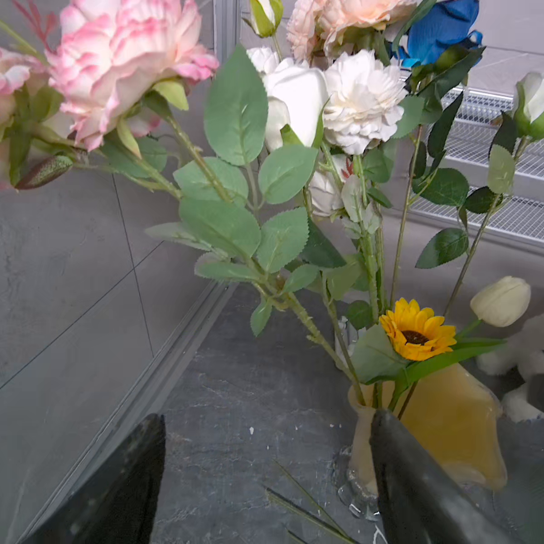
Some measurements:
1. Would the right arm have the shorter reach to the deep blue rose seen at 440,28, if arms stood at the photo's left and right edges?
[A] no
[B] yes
B
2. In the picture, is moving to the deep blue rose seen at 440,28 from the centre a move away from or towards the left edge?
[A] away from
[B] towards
A
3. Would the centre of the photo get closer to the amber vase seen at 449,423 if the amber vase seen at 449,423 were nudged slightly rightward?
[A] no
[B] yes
A
